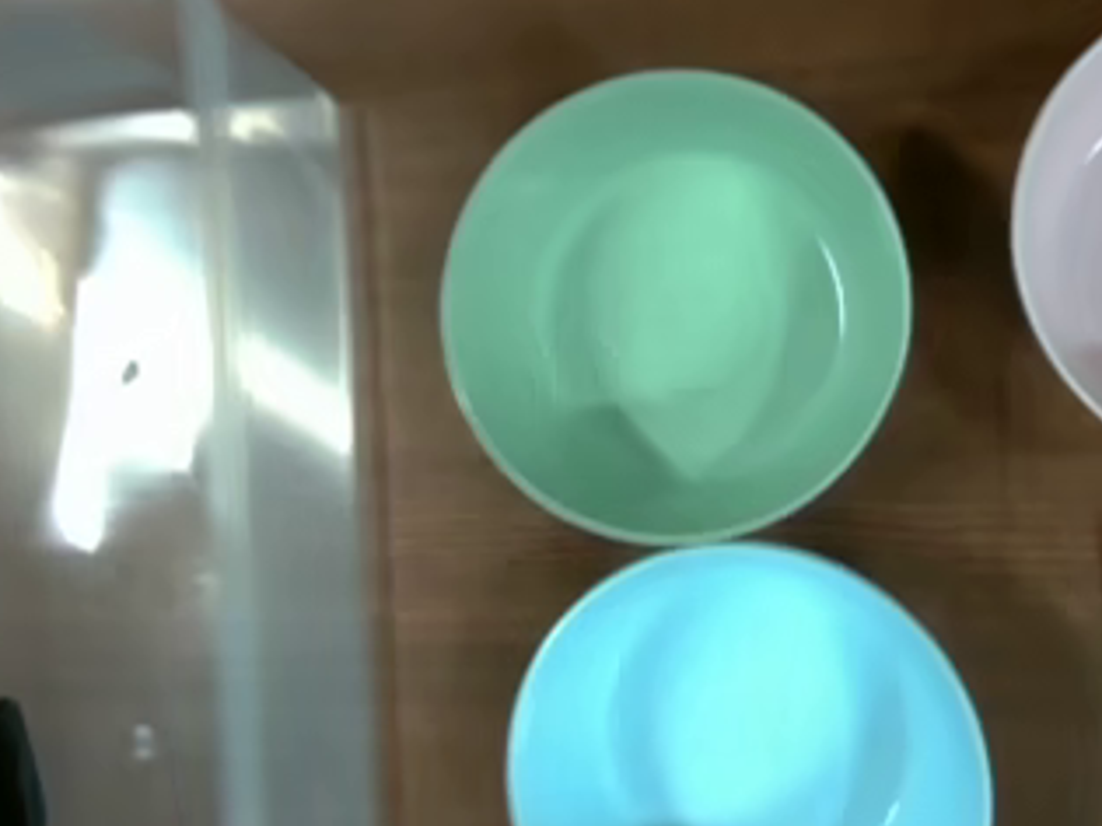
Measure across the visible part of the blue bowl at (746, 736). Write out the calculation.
Actual size ≈ 12.0 cm
Edge pixels: (509, 759), (988, 759)
Apparent size = 988 - 509 = 479 px
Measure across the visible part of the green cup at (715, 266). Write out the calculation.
Actual size ≈ 11.7 cm
Edge pixels: (509, 474), (842, 140)
Apparent size = √((842 - 509)² + (474 - 140)²) = 472 px
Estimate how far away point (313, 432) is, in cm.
31.9
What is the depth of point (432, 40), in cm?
34.2
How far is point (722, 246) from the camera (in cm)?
32.2
